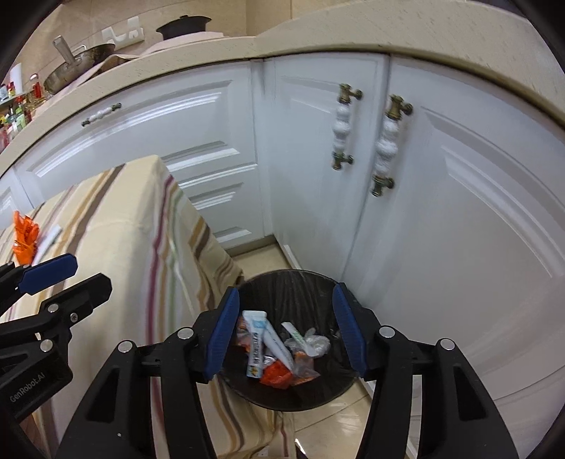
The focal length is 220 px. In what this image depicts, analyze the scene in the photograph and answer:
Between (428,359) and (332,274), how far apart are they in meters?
0.40

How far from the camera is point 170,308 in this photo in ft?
0.70

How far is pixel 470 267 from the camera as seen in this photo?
5.97 inches

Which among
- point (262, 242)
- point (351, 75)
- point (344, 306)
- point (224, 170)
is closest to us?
point (344, 306)

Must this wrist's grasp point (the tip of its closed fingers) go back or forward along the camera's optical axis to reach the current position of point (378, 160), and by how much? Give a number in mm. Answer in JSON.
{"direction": "forward", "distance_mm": 73}

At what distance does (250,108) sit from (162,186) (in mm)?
336

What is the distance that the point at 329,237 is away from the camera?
41.6 centimetres

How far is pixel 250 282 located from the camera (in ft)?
1.34

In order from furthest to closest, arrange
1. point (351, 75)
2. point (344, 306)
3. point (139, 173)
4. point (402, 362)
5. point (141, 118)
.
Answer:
point (141, 118) > point (139, 173) > point (351, 75) > point (344, 306) > point (402, 362)

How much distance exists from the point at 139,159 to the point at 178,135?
175mm

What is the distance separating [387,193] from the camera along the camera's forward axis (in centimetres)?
24.0

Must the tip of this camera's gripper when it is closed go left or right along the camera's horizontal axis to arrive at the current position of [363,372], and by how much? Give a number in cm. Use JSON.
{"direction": "right", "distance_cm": 2.7}

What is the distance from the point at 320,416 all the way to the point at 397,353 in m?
0.64

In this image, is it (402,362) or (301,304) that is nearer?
(402,362)

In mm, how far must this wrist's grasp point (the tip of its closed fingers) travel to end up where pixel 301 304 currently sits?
310

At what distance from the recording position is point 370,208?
0.28 m

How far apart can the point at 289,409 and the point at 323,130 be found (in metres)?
0.43

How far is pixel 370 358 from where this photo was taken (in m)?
0.07

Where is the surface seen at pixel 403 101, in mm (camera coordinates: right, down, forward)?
(122, -139, 166)

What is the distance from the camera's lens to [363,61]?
6.97 inches

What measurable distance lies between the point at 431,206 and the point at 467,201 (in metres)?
0.04

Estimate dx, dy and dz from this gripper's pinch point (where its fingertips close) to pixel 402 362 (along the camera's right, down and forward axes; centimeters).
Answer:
(3.8, 0.6, -7.3)

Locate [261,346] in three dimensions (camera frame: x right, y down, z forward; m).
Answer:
(-0.045, 0.205, 0.367)

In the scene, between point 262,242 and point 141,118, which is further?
point 262,242

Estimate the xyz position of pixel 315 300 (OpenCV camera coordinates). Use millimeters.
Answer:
(60, 126, 418)

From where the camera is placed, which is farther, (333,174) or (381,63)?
(333,174)

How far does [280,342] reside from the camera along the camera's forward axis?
36.7 centimetres
